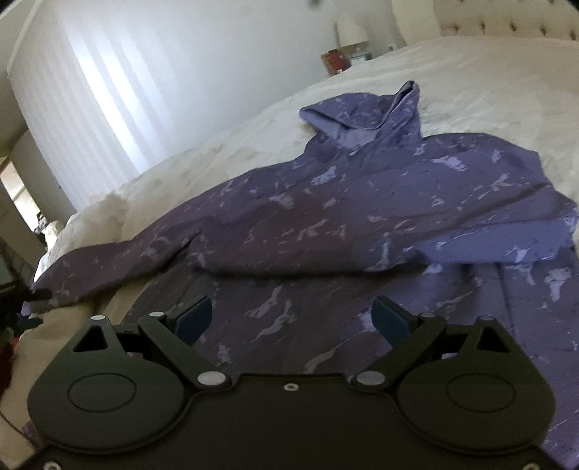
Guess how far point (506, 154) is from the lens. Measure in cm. 20.4
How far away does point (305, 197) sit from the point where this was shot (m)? 0.304
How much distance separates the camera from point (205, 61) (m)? 1.154
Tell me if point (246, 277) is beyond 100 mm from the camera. yes
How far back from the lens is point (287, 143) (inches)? 19.2
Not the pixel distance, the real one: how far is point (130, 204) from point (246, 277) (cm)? 47.6
